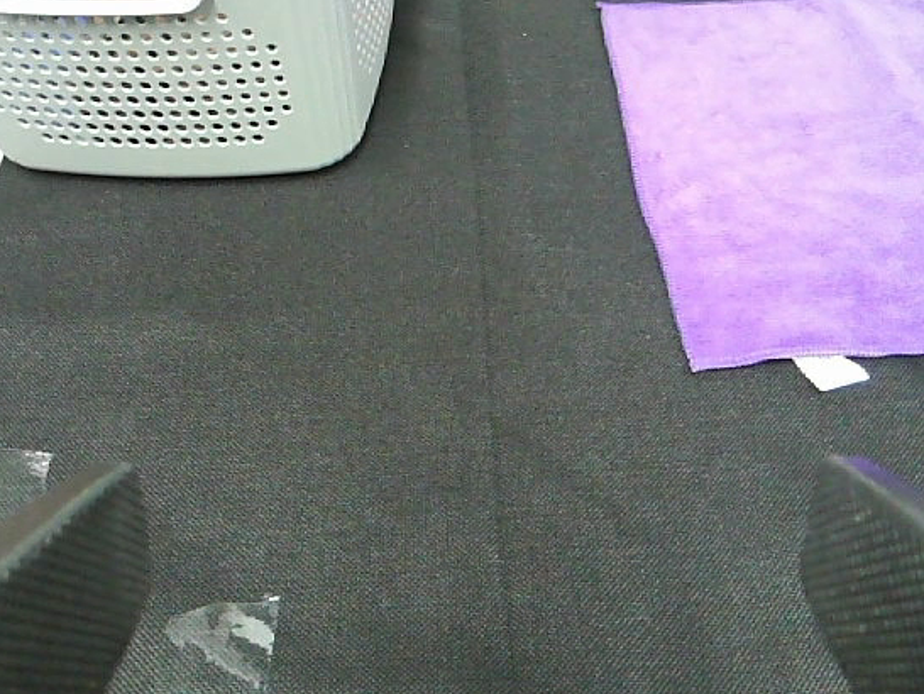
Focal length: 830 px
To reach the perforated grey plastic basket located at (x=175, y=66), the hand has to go left.
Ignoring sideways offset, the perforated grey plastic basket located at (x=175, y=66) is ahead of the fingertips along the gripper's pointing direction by 37.0 centimetres.
